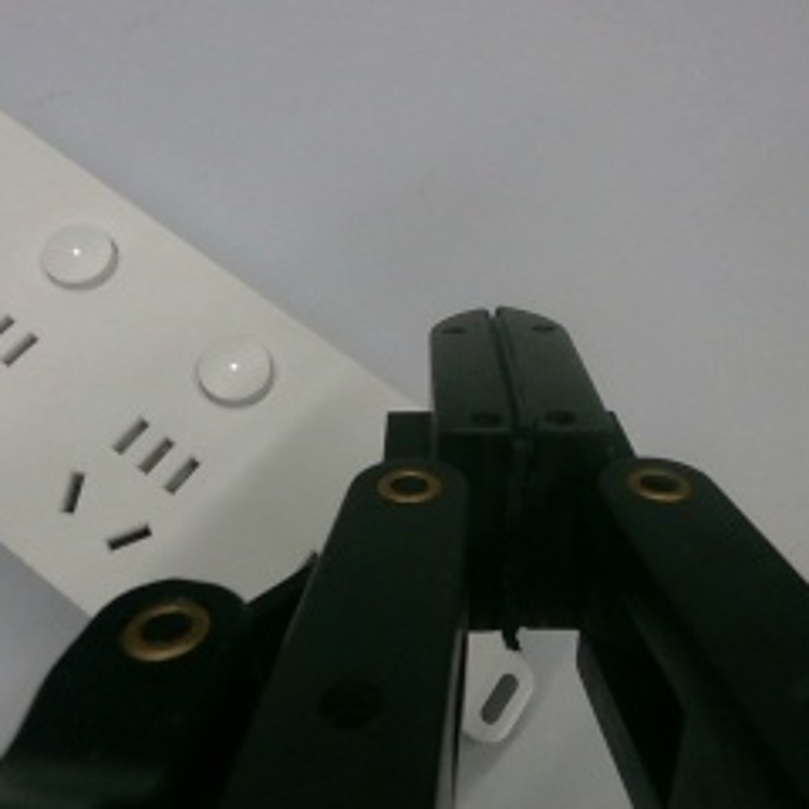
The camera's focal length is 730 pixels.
Q: Depth estimate for the power strip, please.
A. 0.14 m
B. 0.07 m
C. 0.02 m
D. 0.04 m
A: A
Q: Tell me the distance from the viewpoint to the round white button seen at 79,254.
A. 0.15 m
B. 0.07 m
C. 0.03 m
D. 0.02 m
A: A
